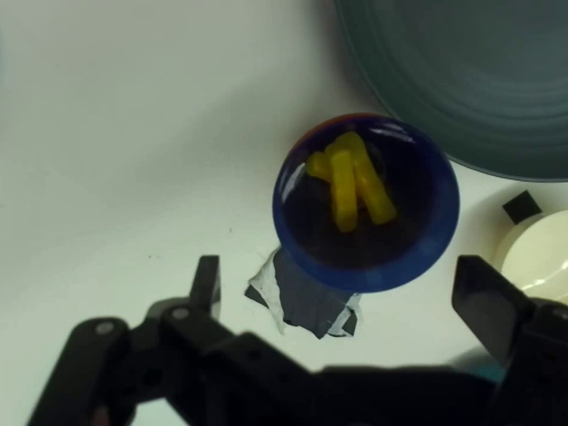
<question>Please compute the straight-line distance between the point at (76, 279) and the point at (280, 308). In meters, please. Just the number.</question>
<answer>0.147</answer>
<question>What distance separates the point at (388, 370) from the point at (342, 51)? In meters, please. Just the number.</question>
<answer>0.212</answer>
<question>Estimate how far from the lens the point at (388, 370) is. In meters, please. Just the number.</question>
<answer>0.100</answer>
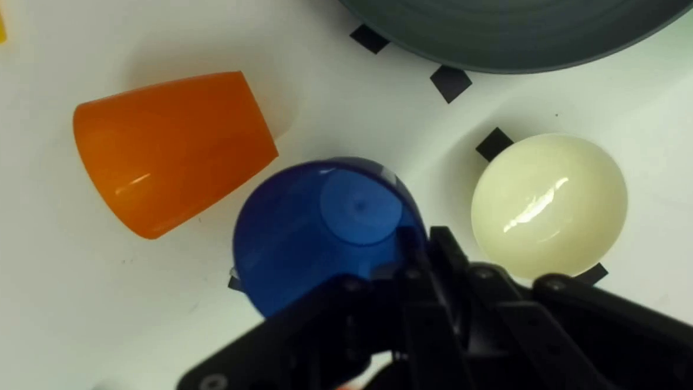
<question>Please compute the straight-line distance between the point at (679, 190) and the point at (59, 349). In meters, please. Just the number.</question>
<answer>0.419</answer>
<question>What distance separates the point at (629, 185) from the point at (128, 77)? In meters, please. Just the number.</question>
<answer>0.307</answer>
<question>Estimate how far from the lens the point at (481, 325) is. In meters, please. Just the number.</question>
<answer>0.117</answer>
